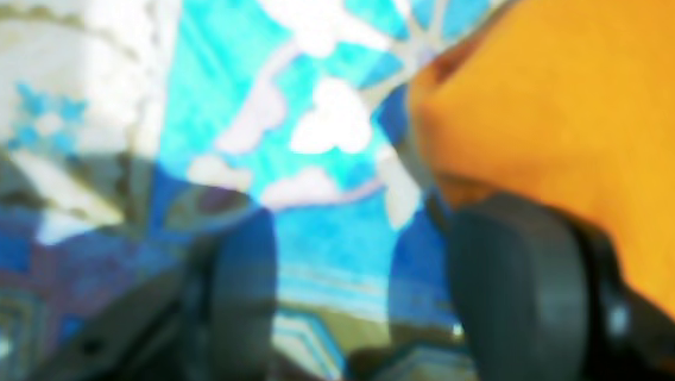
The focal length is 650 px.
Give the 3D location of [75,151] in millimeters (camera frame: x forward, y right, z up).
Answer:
(111, -42, 6)

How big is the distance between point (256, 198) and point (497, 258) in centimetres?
4.8

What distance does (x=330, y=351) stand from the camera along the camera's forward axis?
0.126 meters

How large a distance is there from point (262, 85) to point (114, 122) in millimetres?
25

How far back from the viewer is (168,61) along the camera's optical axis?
0.113 m

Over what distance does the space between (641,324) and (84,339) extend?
7.1 cm

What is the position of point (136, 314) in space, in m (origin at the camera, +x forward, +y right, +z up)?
(0.085, -0.026, -0.016)

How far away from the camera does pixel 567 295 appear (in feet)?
0.247

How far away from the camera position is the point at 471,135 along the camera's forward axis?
4.59 inches

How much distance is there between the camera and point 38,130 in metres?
0.109

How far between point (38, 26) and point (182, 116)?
2.4 cm

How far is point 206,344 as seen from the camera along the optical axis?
0.267 feet

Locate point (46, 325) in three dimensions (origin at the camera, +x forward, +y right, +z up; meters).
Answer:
(0.111, -0.049, -0.023)

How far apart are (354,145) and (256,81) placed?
2.1cm

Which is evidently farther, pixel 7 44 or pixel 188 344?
pixel 7 44

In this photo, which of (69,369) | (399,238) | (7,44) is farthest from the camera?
(399,238)

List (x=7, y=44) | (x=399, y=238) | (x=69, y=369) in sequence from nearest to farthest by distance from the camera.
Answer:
1. (x=69, y=369)
2. (x=7, y=44)
3. (x=399, y=238)

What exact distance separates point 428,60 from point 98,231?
0.066 meters

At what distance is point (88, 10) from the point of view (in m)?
0.109

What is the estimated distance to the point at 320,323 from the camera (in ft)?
0.410

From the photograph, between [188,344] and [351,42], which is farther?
[351,42]

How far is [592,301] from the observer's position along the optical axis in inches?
3.03

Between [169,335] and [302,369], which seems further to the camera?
[302,369]
